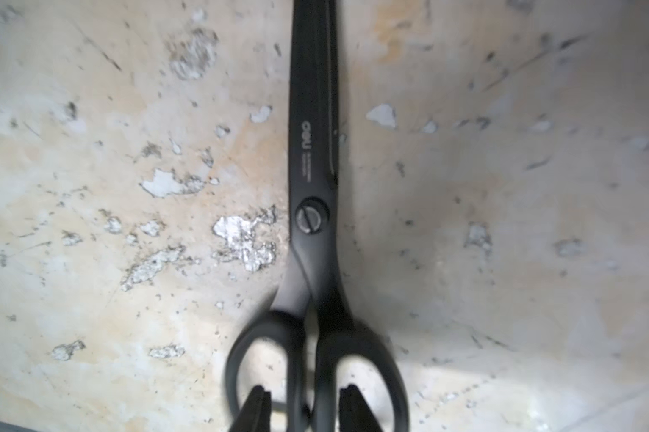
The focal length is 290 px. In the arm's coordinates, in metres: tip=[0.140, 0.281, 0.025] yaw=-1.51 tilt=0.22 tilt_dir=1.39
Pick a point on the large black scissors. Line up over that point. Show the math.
Large black scissors: at (312, 166)
Spot straight below the gripper: (289, 404)
Offset right in the image: about 0.002 m
Offset up in the image: about 0.070 m
Image right, in the arm's axes = (cos(yaw), sin(yaw)) = (cos(-1.51), sin(-1.51)) = (0.061, -0.998)
Image up, in the arm's axes = (-sin(yaw), cos(yaw)) = (0.998, 0.061)
Move = offset right * image right + offset up * image up = 0.002 * (0.061, -0.998) + 0.070 * (0.998, 0.061) = (0.070, 0.002) m
New position = tip + move = (0.140, 0.281) + (0.070, 0.002) = (0.210, 0.283) m
Length of the move = sqrt(0.070^2 + 0.002^2) = 0.070 m
Lined up before moving (within 0.02 m)? 0.070 >= 0.02, so no
